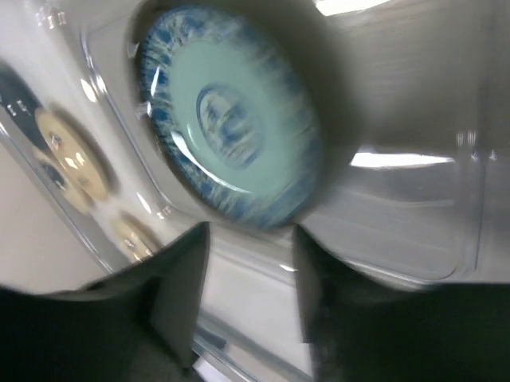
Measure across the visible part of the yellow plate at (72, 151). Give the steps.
Actual size ≈ 15.6 cm
Edges: (42, 108), (104, 199)
Size in pixels = √((104 − 42)² + (199 − 108)²) = 110 px
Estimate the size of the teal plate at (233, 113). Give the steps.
Actual size ≈ 13.5 cm
Edges: (160, 18), (301, 206)
Size in pixels = √((301 − 160)² + (206 − 18)²) = 235 px
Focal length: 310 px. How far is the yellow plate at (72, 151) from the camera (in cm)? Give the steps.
Distance = focal length × actual size ÷ size in pixels = 310 × 15.6 ÷ 110 = 44.0 cm
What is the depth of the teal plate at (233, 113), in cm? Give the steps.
Distance = focal length × actual size ÷ size in pixels = 310 × 13.5 ÷ 235 = 17.8 cm
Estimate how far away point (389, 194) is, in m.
0.16
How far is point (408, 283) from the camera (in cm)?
18.9
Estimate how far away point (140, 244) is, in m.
0.52
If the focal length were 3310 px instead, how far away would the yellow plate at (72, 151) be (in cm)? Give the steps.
Distance = focal length × actual size ÷ size in pixels = 3310 × 15.6 ÷ 110 = 469.4 cm
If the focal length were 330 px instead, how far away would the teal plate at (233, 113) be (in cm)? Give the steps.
Distance = focal length × actual size ÷ size in pixels = 330 × 13.5 ÷ 235 = 19.0 cm
